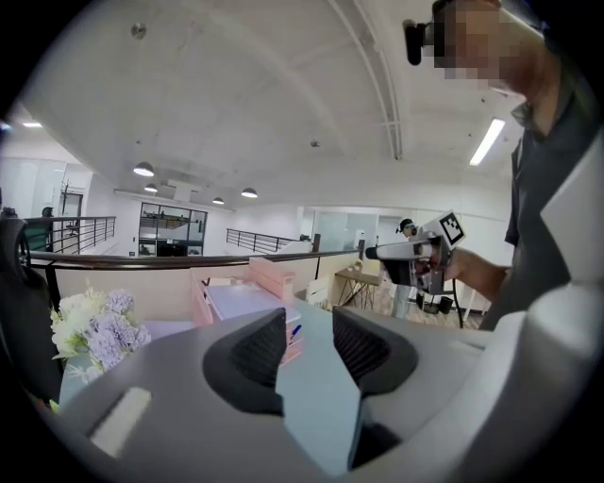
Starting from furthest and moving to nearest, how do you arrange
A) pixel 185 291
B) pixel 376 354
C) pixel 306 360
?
pixel 185 291, pixel 306 360, pixel 376 354

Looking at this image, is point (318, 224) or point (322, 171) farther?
point (318, 224)

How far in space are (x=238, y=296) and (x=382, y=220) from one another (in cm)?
568.6

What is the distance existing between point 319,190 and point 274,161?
1.80m

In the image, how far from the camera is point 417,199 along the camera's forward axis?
2801mm

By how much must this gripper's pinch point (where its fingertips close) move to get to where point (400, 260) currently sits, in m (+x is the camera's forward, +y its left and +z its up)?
(0.141, -0.186, 0.007)

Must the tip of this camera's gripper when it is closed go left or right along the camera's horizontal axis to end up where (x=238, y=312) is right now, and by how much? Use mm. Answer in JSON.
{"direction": "left", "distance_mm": 170}

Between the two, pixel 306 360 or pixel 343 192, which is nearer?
pixel 306 360

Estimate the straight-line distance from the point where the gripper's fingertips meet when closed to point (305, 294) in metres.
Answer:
1.27

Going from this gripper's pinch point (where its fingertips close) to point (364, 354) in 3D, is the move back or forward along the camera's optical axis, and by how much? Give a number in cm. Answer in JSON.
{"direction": "back", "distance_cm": 4.1}

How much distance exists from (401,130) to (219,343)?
3528 millimetres

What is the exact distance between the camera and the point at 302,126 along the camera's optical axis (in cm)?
276.8

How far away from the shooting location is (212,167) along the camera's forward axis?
14.695 ft

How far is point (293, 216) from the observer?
521.3 cm

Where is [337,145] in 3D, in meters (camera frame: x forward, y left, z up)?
(3.317, -0.880, 2.455)

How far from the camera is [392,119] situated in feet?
6.15

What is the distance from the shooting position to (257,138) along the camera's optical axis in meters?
3.17

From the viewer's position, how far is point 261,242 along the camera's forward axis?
5860 millimetres

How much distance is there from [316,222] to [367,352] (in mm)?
5777

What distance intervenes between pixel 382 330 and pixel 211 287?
495 millimetres

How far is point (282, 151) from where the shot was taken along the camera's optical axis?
3.75 m

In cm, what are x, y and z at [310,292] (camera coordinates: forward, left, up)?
(107.2, -4.6, -43.5)

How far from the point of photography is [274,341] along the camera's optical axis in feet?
0.29

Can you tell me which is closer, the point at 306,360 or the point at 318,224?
the point at 306,360

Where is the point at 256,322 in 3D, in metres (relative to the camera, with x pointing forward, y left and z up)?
(0.081, 0.031, -0.054)

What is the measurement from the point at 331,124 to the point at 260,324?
3628 mm

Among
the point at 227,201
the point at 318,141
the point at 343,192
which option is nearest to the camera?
the point at 318,141
